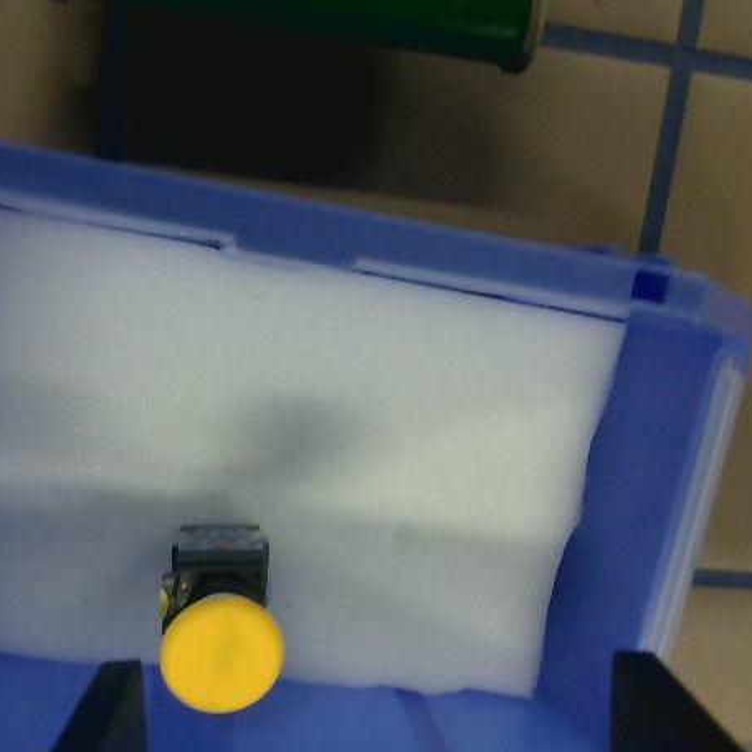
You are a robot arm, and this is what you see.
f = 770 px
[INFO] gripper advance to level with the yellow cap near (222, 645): 8 cm
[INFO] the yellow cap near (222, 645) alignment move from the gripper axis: left by 4 cm, down by 3 cm
